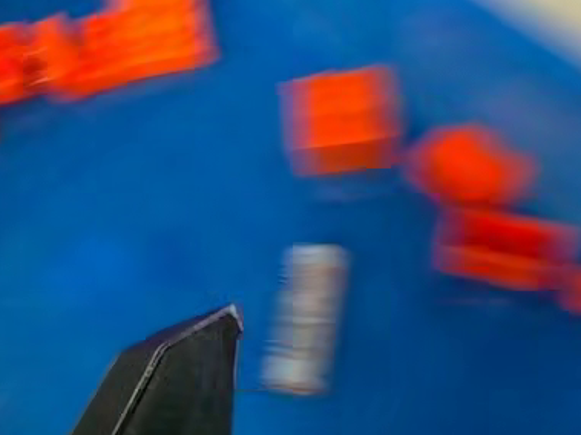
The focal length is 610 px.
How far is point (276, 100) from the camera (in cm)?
21.2
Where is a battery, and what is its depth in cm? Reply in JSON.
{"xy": [305, 317], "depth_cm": 18.2}
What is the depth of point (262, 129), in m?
0.208
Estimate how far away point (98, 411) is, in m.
0.070
